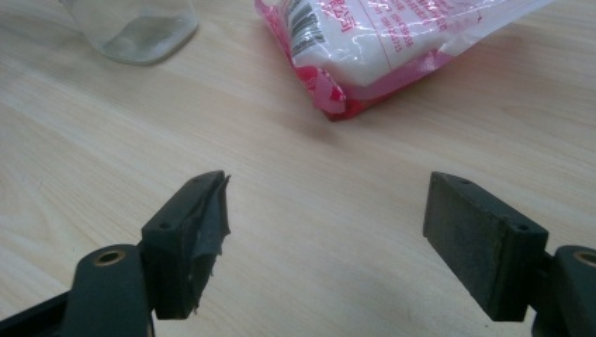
If you measured straight from the jar at [131, 23] to the surface at [225, 93] with a ruler, what would you get? Roughly is fine. Reply in plain English. My estimate is 8 cm.
Camera distance of the jar at [131, 23]? Roughly is fine. Reply in plain English. 21 cm.
Work out how far the surface at [551, 155] is from the camera's viewpoint. Roughly is fine. Reply in plain English. The camera is 16 cm from the surface at [551, 155].
